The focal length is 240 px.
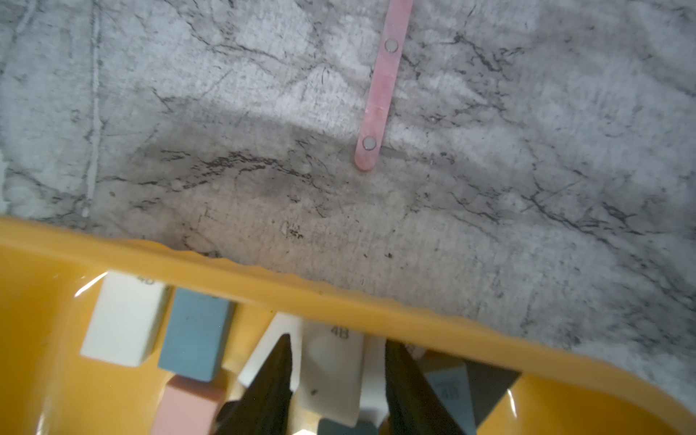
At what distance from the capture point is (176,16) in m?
0.134

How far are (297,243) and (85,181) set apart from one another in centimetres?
11.6

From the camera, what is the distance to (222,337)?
109 millimetres

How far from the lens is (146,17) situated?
13.4cm

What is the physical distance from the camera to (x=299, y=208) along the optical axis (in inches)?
5.00

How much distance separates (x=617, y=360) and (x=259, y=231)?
19.0 centimetres

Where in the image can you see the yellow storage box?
(339, 298)

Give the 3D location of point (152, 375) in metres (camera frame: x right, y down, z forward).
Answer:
(-0.089, 0.073, 0.116)

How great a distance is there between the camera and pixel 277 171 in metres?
0.128

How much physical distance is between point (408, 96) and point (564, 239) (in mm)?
106

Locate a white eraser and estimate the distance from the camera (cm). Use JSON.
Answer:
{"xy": [330, 372], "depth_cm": 9.3}

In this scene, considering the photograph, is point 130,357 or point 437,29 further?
point 437,29

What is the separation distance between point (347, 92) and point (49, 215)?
167 mm

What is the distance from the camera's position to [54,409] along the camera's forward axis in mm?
115

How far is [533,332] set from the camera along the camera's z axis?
123 mm

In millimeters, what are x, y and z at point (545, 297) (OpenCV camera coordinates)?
(104, 41, 123)

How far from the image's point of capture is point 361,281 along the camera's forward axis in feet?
0.408
